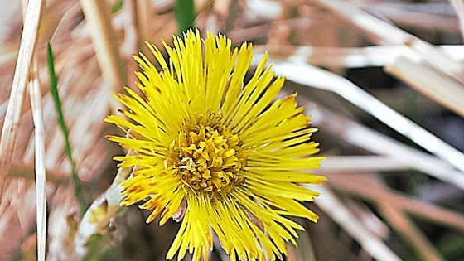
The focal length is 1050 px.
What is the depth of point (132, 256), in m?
0.176
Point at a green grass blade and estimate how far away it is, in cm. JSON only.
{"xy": [65, 132], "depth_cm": 13.7}
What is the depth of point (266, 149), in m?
0.128
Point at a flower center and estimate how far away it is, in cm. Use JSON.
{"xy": [208, 157], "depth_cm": 12.3}
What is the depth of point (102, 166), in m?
0.163
